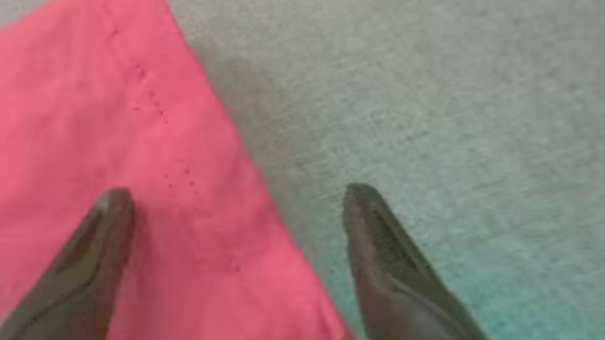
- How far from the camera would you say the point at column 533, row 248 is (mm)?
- Somewhere near 120 millimetres.
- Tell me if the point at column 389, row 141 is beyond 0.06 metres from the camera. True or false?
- true
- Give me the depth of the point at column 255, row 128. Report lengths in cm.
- 13.7 centimetres or so.
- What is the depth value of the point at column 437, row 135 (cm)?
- 13.5 centimetres from the camera.
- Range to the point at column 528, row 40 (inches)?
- I'd say 6.0 inches.
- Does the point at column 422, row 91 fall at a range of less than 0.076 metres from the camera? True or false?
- false
